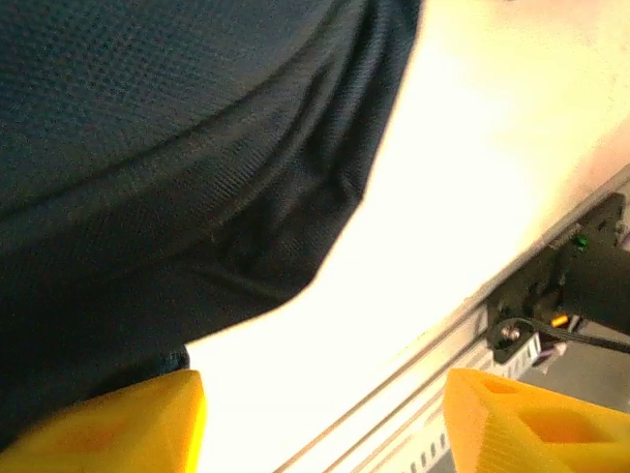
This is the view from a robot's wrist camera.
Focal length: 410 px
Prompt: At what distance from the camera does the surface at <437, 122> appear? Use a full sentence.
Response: The distance from the camera to the surface at <437, 122> comes out to 20.7 cm.

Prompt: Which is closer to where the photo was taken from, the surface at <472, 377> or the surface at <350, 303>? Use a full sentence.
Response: Of the surface at <472, 377> and the surface at <350, 303>, the one in front from the camera's view is the surface at <472, 377>.

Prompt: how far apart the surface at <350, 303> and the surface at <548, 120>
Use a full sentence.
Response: The surface at <350, 303> and the surface at <548, 120> sit about 18.8 cm from each other.

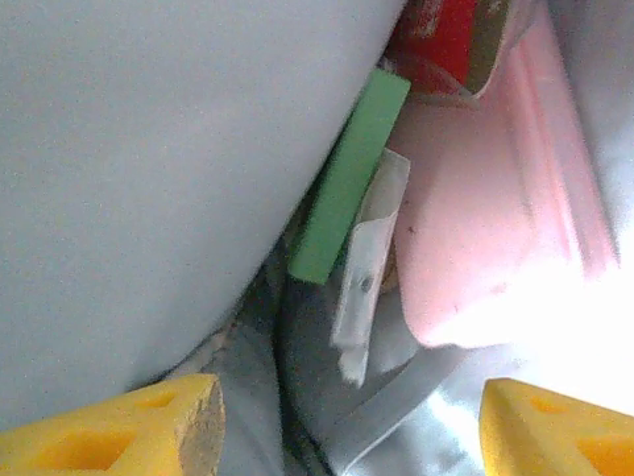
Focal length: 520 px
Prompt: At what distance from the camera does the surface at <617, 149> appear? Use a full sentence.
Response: The distance from the camera to the surface at <617, 149> comes out to 19.8 cm.

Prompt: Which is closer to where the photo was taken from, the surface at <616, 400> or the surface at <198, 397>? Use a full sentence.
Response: Of the surface at <616, 400> and the surface at <198, 397>, the one in front from the camera's view is the surface at <198, 397>.

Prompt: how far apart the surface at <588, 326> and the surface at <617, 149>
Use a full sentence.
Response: The surface at <588, 326> and the surface at <617, 149> sit about 7.3 cm from each other.

